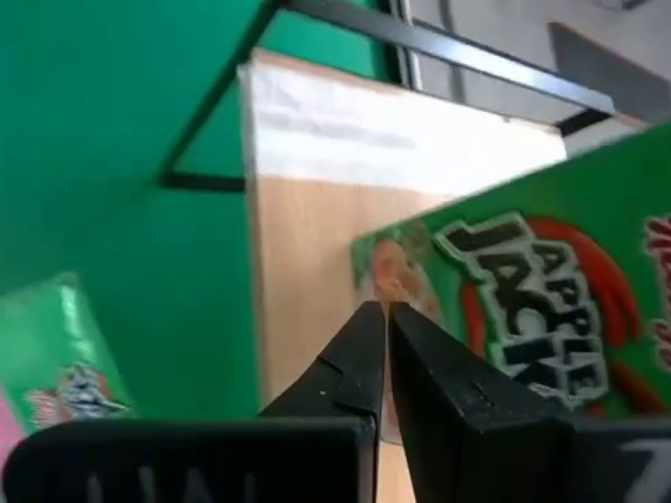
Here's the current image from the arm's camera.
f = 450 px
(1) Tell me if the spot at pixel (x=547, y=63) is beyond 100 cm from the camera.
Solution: Yes.
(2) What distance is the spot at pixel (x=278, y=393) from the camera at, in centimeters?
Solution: 14.6
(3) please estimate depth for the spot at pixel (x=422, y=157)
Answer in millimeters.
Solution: 200
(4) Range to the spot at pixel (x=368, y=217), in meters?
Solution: 0.178
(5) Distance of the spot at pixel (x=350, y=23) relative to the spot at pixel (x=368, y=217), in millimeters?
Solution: 69
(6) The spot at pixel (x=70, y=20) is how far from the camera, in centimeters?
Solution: 27.7
